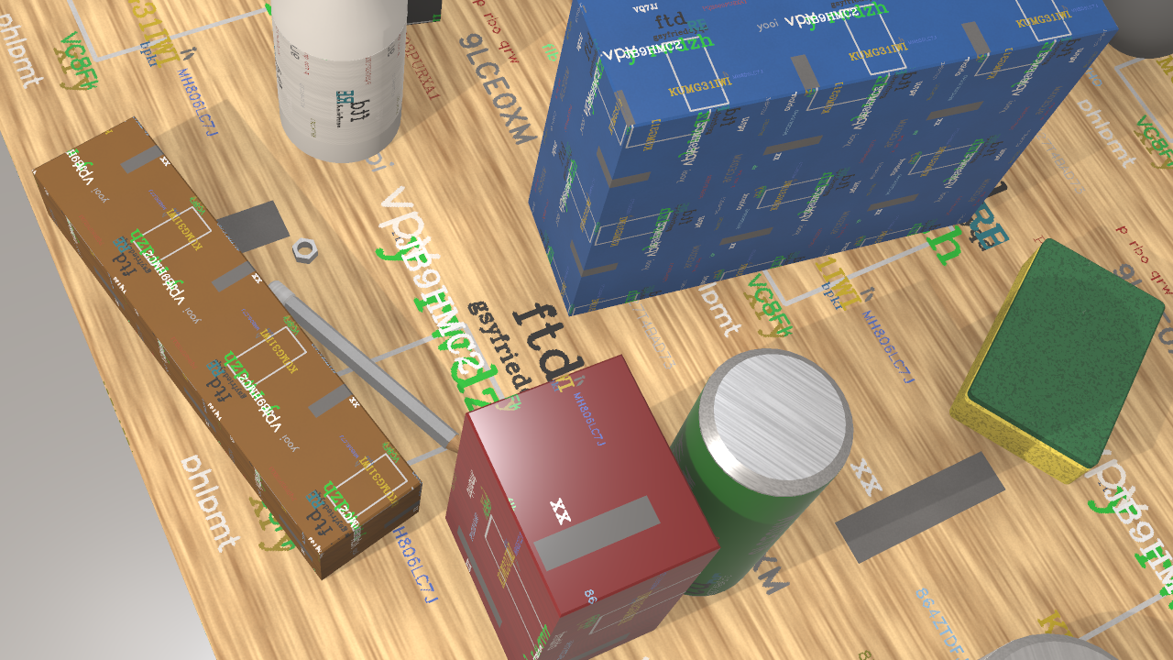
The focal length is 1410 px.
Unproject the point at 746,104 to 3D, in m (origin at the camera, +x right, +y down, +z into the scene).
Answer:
(0.057, -0.080, 0.498)

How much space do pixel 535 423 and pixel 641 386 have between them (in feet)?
0.48

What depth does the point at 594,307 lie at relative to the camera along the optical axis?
2.031 feet

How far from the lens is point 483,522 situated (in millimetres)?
504

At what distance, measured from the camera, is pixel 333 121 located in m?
0.61

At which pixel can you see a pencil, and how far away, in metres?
[367,368], 0.586 metres

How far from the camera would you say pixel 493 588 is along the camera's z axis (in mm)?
529

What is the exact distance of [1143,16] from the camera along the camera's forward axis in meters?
0.69

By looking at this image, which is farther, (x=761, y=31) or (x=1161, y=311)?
(x=1161, y=311)

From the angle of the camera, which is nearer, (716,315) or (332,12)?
(332,12)

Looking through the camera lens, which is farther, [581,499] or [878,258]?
[878,258]

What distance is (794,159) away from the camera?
1.808 ft

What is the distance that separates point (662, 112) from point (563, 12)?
0.22 metres

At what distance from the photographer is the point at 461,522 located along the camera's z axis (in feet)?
1.78

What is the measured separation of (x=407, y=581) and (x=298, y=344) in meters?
0.10

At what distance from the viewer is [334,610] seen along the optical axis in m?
0.55

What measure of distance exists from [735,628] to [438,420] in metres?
0.15

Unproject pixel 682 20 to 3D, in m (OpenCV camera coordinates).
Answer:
(0.035, -0.112, 0.509)

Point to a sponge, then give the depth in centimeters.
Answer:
(1058, 362), 61.5 centimeters
